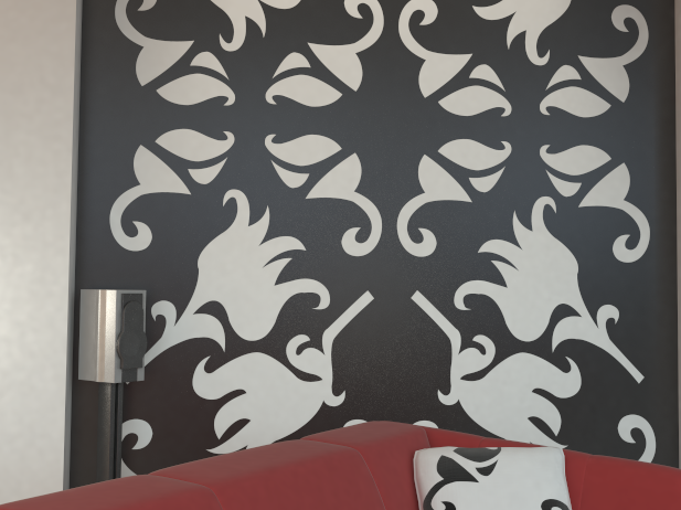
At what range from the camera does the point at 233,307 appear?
3.74 m

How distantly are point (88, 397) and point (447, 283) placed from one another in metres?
1.45

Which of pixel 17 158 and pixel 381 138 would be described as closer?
pixel 17 158

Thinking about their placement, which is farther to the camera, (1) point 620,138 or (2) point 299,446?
(1) point 620,138

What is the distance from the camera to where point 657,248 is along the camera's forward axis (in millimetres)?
4026

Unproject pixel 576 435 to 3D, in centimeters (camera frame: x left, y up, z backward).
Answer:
(-94, -72, -395)

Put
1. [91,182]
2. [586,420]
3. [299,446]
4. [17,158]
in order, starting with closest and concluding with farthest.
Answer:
[299,446], [17,158], [91,182], [586,420]

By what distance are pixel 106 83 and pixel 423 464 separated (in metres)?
1.97

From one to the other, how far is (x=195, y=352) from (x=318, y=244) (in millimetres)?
626

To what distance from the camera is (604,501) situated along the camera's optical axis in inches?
100

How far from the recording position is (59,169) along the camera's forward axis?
3459 millimetres

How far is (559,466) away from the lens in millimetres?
2585

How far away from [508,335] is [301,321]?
826 mm

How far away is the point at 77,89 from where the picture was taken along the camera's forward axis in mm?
3602

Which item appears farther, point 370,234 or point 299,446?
point 370,234

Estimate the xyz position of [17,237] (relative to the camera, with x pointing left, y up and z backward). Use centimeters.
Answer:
(115, 6, -343)

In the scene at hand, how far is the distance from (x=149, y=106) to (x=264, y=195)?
56 centimetres

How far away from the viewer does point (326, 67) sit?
3.83 metres

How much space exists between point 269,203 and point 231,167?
0.67 feet

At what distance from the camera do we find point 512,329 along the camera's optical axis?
3918 mm

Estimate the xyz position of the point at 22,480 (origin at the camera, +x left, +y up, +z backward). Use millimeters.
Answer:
(1111, -788, -3410)

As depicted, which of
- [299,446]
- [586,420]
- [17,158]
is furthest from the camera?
[586,420]

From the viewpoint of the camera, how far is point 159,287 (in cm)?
370
